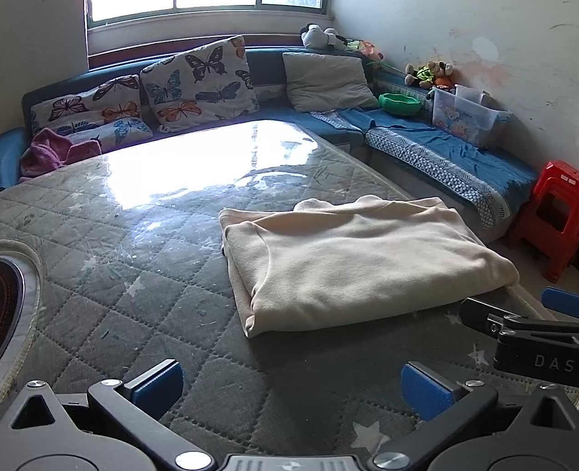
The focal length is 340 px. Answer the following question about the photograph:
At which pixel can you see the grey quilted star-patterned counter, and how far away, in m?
(117,252), 0.316 m

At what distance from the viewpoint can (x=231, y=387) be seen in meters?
0.205

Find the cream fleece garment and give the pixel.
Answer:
(355, 261)

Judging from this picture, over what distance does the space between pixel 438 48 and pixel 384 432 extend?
2364mm

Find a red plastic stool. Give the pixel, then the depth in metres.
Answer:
(561, 220), 1.258 metres

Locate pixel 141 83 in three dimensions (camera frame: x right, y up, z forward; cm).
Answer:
(-78.1, 83.5, 155.7)

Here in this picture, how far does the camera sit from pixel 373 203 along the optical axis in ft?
1.205

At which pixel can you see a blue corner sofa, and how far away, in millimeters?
(428, 142), 1564 millimeters

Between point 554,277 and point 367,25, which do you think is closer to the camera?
point 554,277

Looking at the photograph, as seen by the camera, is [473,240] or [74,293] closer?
[74,293]

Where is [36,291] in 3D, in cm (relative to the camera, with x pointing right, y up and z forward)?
(-25.3, -4.6, 26.5)

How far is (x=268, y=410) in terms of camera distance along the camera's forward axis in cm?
19.4

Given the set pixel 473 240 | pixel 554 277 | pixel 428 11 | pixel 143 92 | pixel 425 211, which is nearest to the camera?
pixel 473 240

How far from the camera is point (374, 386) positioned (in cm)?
21.2

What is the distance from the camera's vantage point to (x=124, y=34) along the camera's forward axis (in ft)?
6.264

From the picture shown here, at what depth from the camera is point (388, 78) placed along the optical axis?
213.0cm

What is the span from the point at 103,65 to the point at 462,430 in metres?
2.300

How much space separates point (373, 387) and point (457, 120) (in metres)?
1.867

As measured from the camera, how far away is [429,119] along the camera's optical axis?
1.864 metres

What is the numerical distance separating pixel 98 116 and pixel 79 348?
1606 mm

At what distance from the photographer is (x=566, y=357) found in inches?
4.02
